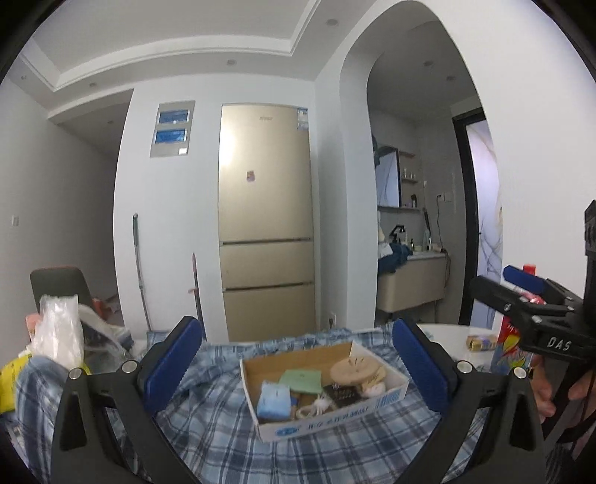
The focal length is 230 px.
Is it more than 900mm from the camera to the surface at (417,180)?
yep
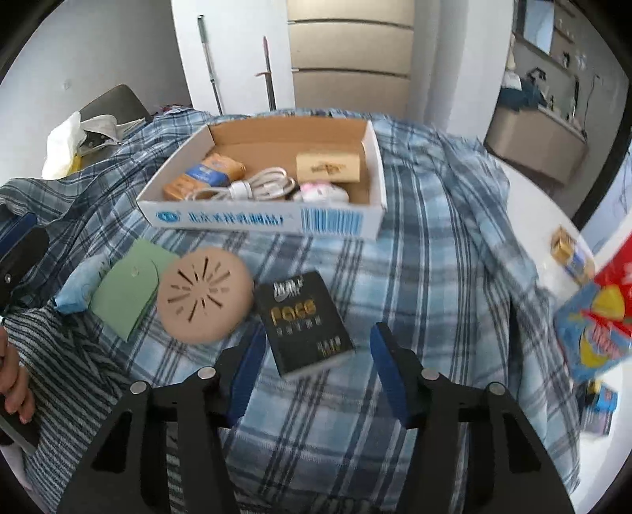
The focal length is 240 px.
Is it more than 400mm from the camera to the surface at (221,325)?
nope
